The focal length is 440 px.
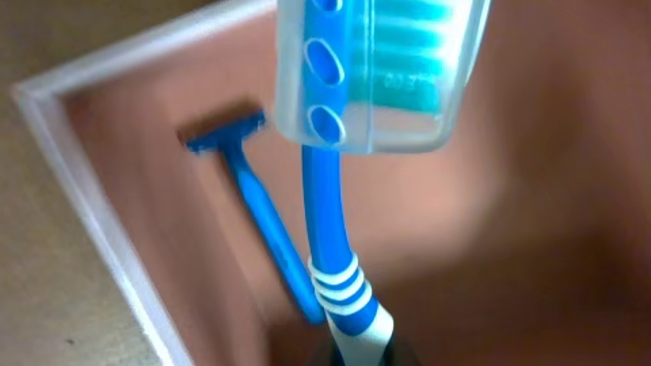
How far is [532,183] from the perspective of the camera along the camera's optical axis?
8.78 inches

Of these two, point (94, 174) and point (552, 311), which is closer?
point (94, 174)

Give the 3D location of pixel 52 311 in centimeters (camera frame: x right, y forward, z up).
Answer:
(-15.1, 25.5, -7.1)

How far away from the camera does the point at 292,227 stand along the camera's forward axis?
23.7cm

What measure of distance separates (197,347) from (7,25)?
7.03 inches

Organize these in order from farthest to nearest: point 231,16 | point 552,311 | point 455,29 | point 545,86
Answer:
point 552,311, point 545,86, point 231,16, point 455,29

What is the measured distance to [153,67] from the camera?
0.163 meters

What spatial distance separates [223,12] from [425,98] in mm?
86

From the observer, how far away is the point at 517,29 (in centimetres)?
20.9

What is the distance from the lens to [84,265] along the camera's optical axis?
248mm

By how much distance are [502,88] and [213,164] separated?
0.496 feet

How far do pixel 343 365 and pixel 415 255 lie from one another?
160 mm

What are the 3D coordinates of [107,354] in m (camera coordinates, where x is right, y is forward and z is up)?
(-0.124, 0.259, -0.098)

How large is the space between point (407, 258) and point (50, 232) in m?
0.190

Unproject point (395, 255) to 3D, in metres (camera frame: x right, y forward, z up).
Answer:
(0.038, 0.236, -0.039)

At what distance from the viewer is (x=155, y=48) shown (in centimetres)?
14.0

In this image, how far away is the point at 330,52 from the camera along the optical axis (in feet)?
0.238

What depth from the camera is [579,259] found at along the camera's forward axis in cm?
22.9

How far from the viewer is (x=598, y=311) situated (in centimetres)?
22.4

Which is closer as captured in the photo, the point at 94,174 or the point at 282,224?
the point at 94,174

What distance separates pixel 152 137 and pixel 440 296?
166mm

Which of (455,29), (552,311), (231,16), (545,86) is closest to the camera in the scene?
(455,29)
